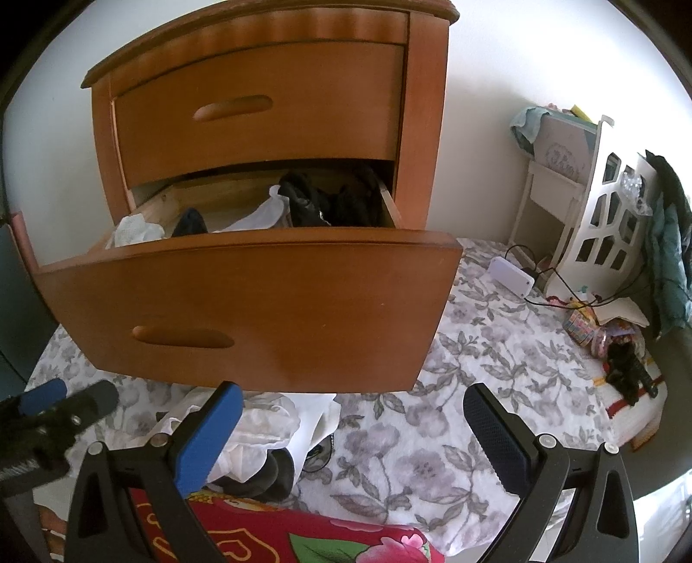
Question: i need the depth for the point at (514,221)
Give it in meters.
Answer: It's 0.70 m away.

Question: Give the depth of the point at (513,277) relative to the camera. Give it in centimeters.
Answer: Roughly 52 cm.

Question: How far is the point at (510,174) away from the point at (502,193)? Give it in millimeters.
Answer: That's roughly 66 mm.

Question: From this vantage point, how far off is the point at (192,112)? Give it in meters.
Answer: Somewhere near 0.21 m.

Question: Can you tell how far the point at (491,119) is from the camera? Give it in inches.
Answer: Depth: 20 in.

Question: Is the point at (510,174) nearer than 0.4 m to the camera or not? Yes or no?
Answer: No

